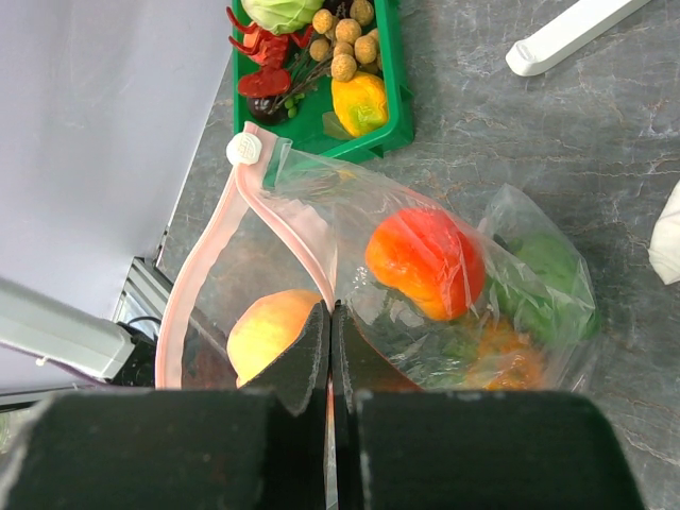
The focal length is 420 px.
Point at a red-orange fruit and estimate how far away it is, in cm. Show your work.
Position in the image: (424, 260)
Edge pixels: (403, 293), (455, 224)
Size in pixels = sqrt((455 - 403)^2 + (293 - 224)^2) = 86 px
Physical size ≈ 5.5 cm
Distance from the camera = focal length * physical size / size in pixels = 420 * 5.5 / 86 = 26.9 cm
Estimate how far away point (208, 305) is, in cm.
23.0
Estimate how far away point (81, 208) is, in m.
0.71
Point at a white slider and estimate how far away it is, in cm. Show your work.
Position in the image: (242, 148)
Edge pixels: (226, 148), (260, 148)
Size in pixels = 260 - 226 = 34 px
Physical size ≈ 1.6 cm
Distance from the camera = focal length * physical size / size in pixels = 420 * 1.6 / 34 = 19.8 cm
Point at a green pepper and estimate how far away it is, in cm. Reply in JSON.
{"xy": [548, 272], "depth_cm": 33.4}
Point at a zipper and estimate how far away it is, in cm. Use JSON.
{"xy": [204, 255], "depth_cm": 21.6}
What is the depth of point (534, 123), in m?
0.38
